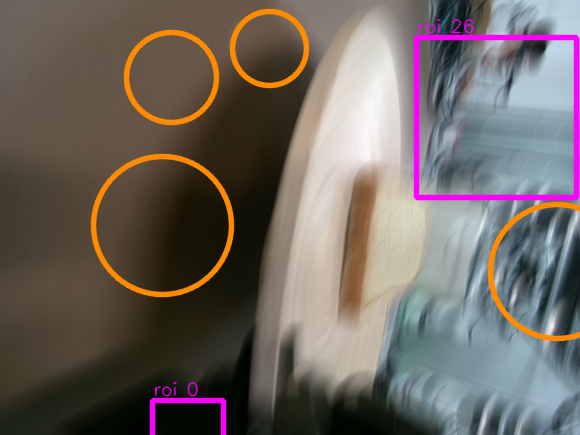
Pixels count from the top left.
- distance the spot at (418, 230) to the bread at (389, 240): 5.9 cm.
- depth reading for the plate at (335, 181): 23.1 cm.
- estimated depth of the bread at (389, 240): 29.4 cm.
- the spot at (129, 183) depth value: 12.0 cm.
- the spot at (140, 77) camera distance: 11.6 cm.
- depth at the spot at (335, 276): 25.3 cm.
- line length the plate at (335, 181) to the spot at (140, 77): 14.2 cm.
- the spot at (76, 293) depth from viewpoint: 11.0 cm.
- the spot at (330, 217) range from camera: 23.1 cm.
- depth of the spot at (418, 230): 33.6 cm.
